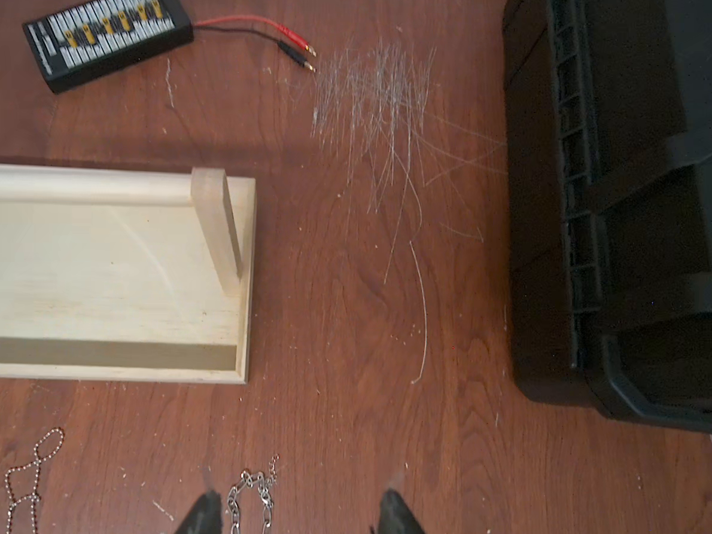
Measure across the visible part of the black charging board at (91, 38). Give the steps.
Physical size ≈ 14.1 cm
Edge pixels: (36, 60), (180, 4)
Size in the image = √((180 − 36)² + (60 − 4)²) = 155 px
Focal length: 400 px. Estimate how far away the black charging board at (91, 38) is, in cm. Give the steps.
Distance = focal length × physical size ÷ size in the image = 400 × 14.1 ÷ 155 = 36.4 cm
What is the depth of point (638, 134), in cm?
22.1
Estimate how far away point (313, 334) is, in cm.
33.4
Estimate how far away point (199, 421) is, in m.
0.309
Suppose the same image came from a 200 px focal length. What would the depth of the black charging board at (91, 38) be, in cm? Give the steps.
Distance = focal length × physical size ÷ size in the image = 200 × 14.1 ÷ 155 = 18.2 cm
